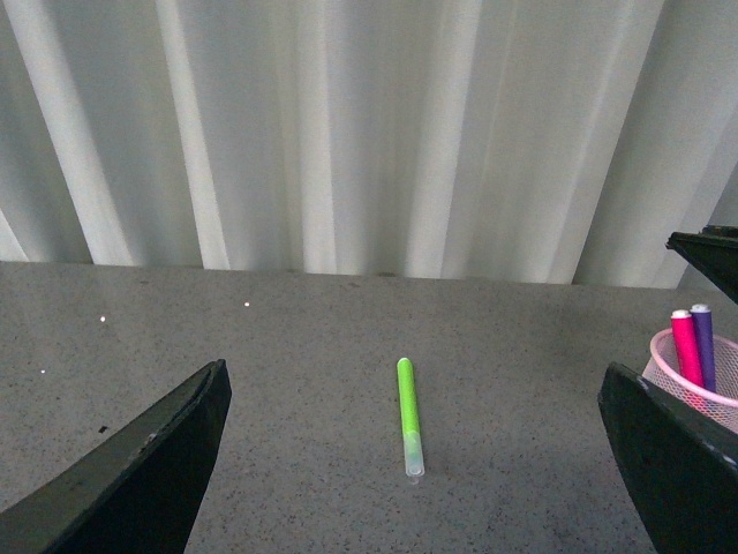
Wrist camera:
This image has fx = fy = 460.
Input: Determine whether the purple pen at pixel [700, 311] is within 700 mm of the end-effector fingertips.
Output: Yes.
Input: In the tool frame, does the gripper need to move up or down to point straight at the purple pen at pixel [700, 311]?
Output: Down.
